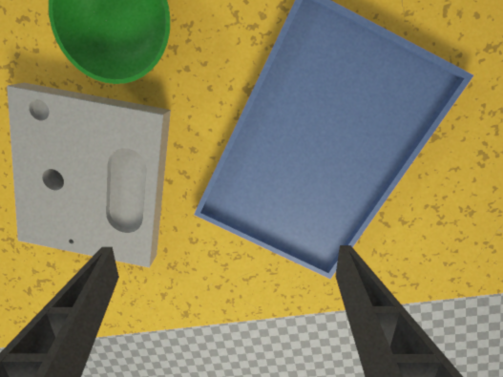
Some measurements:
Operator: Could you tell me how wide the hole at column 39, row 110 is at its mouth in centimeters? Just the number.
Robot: 1.6
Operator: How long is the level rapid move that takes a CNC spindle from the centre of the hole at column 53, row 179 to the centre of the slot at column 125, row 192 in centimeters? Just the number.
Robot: 5.9
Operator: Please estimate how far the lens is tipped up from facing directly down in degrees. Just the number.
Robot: 21
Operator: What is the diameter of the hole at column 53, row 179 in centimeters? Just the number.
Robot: 1.8
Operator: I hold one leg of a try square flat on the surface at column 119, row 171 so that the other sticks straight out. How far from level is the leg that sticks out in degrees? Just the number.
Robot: 90
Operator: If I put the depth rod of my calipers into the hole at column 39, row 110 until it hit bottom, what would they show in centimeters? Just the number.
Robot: 0.5
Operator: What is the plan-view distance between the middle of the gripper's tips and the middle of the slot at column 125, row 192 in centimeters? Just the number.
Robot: 10.7
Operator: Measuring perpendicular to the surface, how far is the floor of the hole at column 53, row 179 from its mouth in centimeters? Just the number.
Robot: 1.8
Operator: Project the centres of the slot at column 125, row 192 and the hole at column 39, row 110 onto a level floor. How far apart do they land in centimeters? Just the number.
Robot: 8.6
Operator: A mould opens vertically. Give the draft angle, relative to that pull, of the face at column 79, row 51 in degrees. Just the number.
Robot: 30
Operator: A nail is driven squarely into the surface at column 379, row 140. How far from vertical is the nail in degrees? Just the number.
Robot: 0
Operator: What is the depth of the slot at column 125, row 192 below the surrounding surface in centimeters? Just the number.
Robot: 0.7
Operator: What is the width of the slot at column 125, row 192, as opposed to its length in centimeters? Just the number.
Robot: 3.1
